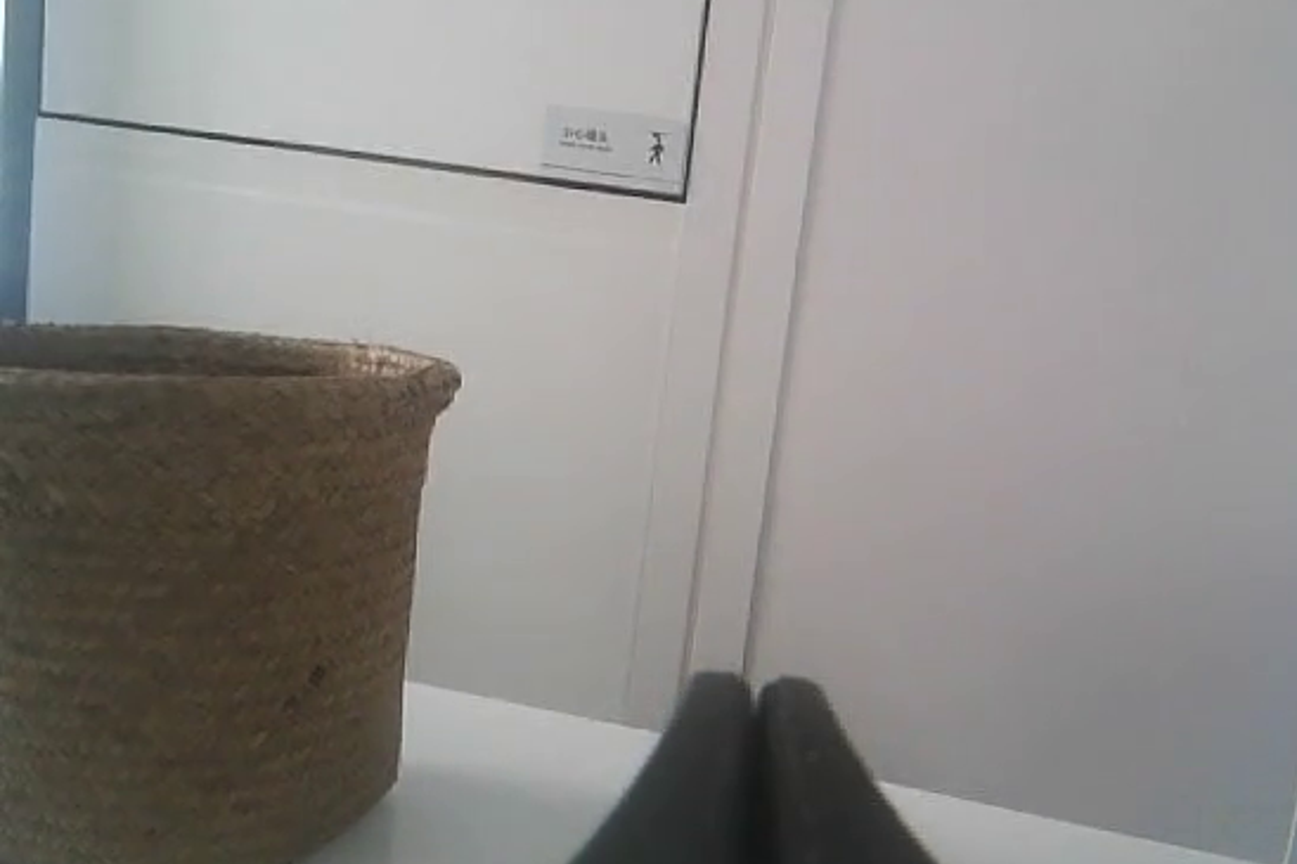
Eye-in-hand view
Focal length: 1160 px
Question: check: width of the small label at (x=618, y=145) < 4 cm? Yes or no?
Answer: No

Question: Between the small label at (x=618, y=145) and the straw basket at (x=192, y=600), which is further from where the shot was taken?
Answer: The small label

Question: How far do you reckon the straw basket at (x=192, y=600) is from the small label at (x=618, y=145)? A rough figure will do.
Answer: 74 cm

